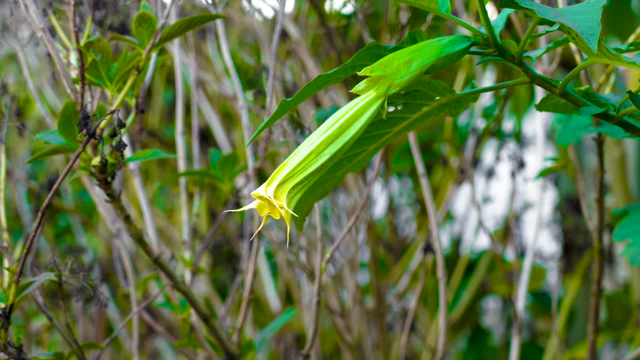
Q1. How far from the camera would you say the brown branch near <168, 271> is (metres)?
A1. 0.632 m.

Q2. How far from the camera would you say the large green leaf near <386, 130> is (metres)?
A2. 0.556 m.

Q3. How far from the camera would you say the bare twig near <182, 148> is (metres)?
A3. 0.868 m.

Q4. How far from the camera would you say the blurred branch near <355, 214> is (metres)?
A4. 0.733 m.

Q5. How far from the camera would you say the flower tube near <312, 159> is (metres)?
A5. 0.504 m.

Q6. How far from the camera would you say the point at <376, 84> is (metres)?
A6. 0.508 m.

